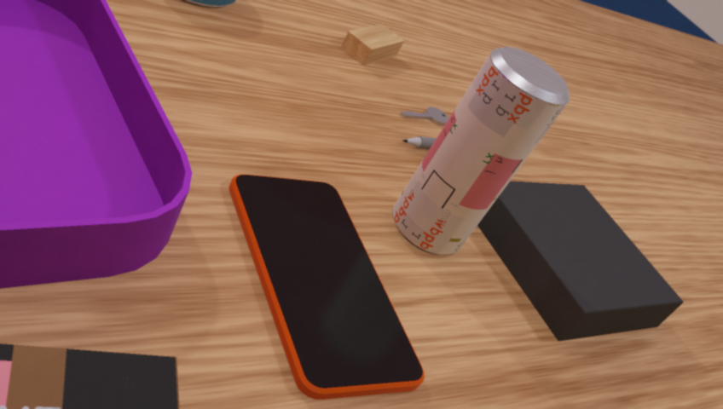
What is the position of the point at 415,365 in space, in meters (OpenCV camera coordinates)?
(0.029, 0.085, 0.380)

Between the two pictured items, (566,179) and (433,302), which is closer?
(433,302)

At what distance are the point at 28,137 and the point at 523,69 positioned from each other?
274mm

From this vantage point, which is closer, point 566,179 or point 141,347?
point 141,347

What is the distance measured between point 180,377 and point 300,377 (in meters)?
0.06

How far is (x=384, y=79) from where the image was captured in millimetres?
637

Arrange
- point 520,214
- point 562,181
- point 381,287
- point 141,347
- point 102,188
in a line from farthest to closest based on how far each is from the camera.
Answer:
point 562,181
point 520,214
point 381,287
point 102,188
point 141,347

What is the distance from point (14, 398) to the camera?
216mm

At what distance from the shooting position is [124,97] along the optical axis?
1.411ft

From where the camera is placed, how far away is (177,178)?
0.38 m

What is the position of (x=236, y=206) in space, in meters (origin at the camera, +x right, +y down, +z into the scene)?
(-0.072, 0.001, 0.419)

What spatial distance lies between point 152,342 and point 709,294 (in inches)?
18.83

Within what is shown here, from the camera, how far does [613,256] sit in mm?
518

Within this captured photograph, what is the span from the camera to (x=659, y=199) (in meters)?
0.71

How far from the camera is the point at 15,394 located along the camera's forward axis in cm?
21.8

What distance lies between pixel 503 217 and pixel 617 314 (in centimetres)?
9.9

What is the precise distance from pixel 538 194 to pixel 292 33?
0.829ft

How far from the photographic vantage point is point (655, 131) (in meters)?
0.85

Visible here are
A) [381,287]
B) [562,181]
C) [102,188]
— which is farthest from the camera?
[562,181]

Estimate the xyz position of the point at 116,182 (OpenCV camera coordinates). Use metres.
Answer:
(-0.133, -0.012, 0.390)

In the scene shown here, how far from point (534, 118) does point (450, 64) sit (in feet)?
1.10

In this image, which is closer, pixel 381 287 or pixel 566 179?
pixel 381 287

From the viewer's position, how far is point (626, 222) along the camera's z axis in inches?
25.14
